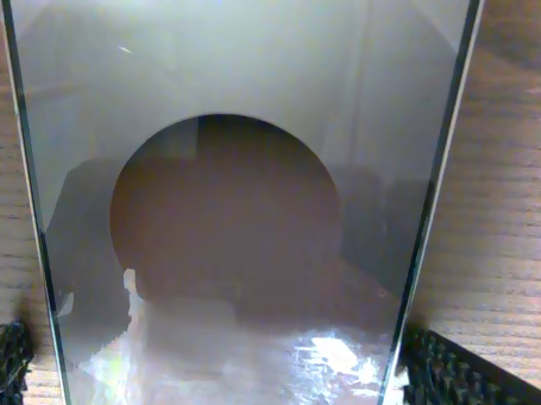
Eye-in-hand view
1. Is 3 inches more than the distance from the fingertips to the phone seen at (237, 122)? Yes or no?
yes
